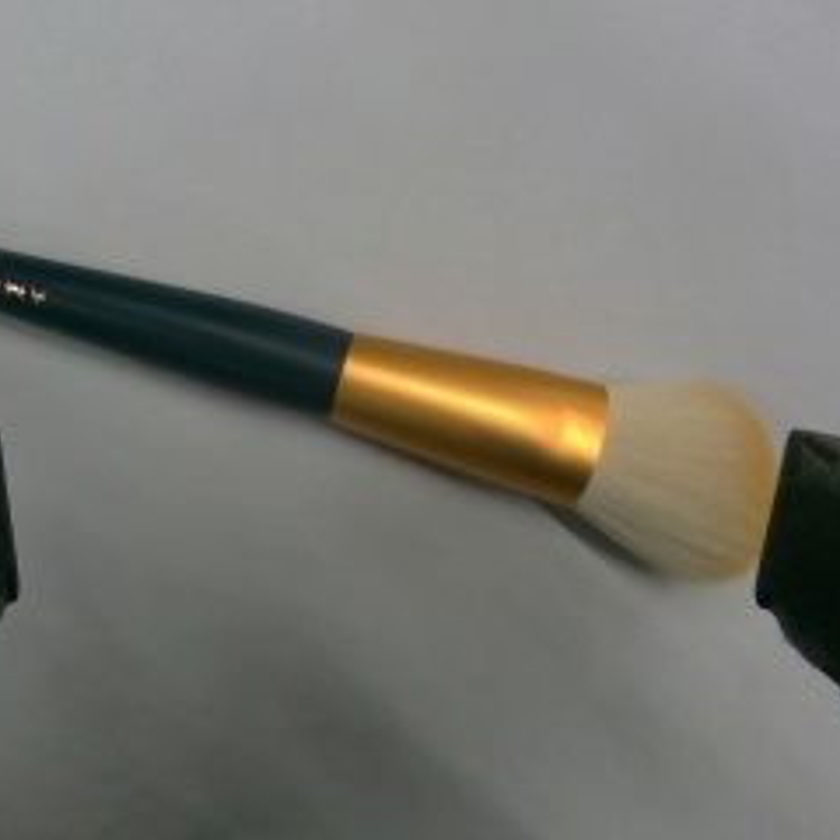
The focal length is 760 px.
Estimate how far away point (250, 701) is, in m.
0.145
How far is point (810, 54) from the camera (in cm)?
15.2
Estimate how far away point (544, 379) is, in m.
0.134
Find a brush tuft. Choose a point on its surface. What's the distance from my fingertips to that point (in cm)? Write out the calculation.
Where the fingertips would meet: at (370, 463), depth ~ 11.2 cm
Brush tuft: at (680, 491), depth ~ 12.9 cm
Ahead = object depth - fingertip depth = 12.9 - 11.2 = 1.7 cm
Right of the fingertips ~ 5.4 cm
Down from the fingertips ~ 0.6 cm
Straight-line distance = sqrt(ahead**2 + right**2 + down**2) = sqrt(1.7**2 + 5.4**2 + 0.6**2) = 5.7 cm
